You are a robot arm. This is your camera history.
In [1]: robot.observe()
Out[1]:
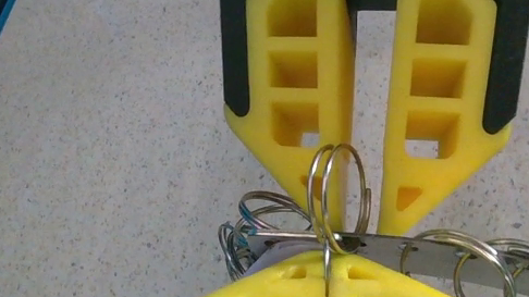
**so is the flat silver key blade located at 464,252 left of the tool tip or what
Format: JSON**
{"estimate": false}

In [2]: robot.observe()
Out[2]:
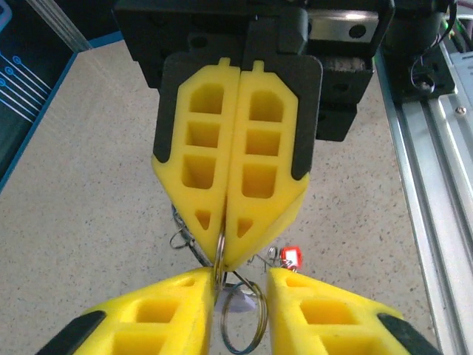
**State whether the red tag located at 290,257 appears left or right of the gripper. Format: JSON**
{"estimate": "right"}

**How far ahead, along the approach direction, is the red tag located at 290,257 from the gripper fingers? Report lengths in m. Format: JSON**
{"estimate_m": 0.176}

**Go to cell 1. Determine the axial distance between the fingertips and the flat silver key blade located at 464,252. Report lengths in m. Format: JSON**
{"estimate_m": 0.009}

